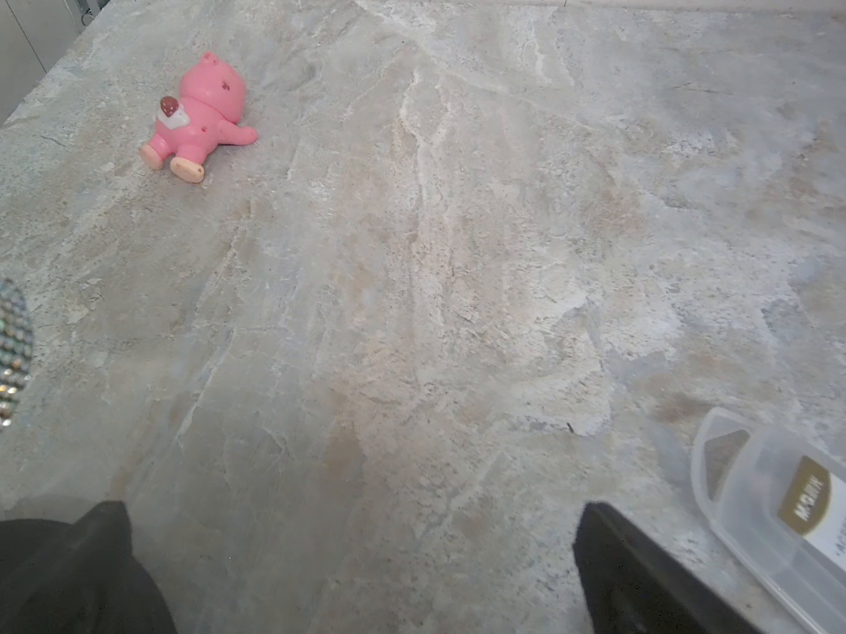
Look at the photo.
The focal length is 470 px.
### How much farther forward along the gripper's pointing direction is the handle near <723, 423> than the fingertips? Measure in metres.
Estimated 0.058 metres.

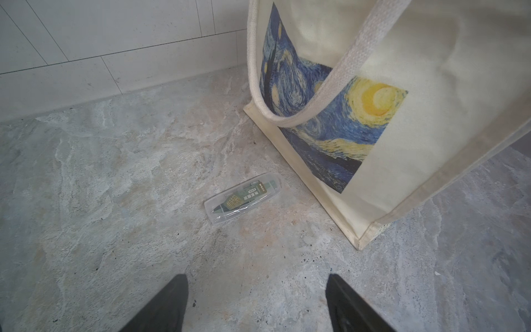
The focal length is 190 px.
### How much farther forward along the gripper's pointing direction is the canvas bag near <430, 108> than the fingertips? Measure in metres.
Estimated 0.085 metres.

